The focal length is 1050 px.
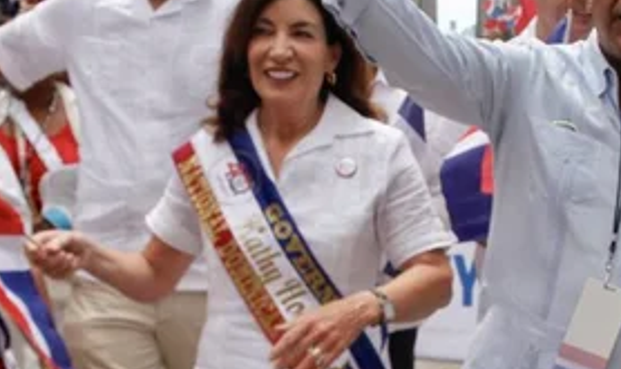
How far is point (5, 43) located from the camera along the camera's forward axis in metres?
3.79

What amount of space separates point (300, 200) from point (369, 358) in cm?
44

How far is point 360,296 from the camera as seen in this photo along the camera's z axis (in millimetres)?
2440

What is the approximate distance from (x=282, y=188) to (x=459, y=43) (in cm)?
66

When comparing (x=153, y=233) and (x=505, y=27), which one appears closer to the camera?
(x=153, y=233)

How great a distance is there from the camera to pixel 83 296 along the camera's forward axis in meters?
3.55

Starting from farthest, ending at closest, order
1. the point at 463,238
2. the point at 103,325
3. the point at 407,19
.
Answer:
the point at 463,238 → the point at 103,325 → the point at 407,19

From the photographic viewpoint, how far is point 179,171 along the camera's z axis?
281cm

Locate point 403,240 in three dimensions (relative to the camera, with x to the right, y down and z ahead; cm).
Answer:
(24, 14, 269)

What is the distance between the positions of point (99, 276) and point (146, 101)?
78 cm

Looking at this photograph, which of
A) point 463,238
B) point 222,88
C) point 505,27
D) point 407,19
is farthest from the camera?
point 505,27

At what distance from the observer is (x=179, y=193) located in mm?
2892

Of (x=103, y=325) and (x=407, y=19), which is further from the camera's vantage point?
(x=103, y=325)

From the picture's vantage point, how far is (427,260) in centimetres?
265

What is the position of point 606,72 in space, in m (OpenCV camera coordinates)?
(0.68, -0.26, 2.38)

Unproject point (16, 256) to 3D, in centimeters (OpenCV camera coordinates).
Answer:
(-89, 22, 331)

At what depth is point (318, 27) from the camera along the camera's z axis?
9.09 feet

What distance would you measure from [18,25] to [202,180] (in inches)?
52.3

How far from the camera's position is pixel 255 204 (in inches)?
106

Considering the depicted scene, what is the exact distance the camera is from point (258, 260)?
2636mm

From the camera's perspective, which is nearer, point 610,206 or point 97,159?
point 610,206

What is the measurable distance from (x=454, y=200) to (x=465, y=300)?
2.48m

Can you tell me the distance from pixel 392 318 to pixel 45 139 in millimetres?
2704
